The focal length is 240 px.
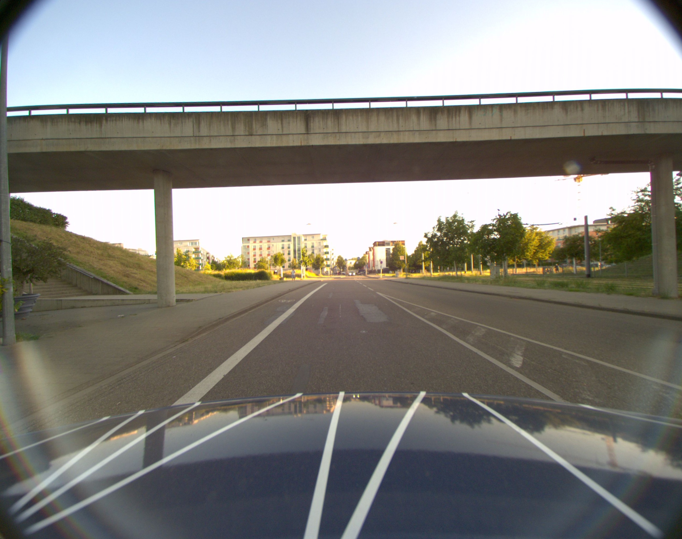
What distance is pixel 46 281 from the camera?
29.1 feet

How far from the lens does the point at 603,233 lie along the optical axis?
78.4 feet

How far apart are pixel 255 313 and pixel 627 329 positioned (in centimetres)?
1133

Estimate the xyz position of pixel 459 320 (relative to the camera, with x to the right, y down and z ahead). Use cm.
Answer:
(367, 151, 748)

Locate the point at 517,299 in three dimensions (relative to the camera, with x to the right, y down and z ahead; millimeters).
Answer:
(8723, 1366, 11907)

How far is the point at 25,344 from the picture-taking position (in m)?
5.16

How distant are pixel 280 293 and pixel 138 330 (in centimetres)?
923

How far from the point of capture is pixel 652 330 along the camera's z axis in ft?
19.8

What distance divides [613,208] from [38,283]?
41485 mm

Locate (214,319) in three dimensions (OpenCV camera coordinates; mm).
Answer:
(-4081, 1518, 7661)

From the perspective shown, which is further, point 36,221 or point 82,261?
point 36,221

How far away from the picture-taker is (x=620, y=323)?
6.82m

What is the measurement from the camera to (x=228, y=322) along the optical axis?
24.4ft

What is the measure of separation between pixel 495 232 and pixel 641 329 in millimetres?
15667

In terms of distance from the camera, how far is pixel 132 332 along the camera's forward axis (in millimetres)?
6321

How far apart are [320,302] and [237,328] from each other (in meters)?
5.48

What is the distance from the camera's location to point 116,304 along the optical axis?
37.0ft

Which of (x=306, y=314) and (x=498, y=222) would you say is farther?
(x=498, y=222)

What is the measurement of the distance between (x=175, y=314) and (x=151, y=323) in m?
1.49

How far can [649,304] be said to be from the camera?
29.7 ft

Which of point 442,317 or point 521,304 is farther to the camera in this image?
point 521,304

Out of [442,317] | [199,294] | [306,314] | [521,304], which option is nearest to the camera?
[442,317]

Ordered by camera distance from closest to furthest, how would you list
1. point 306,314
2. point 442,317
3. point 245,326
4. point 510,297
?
point 245,326 < point 442,317 < point 306,314 < point 510,297
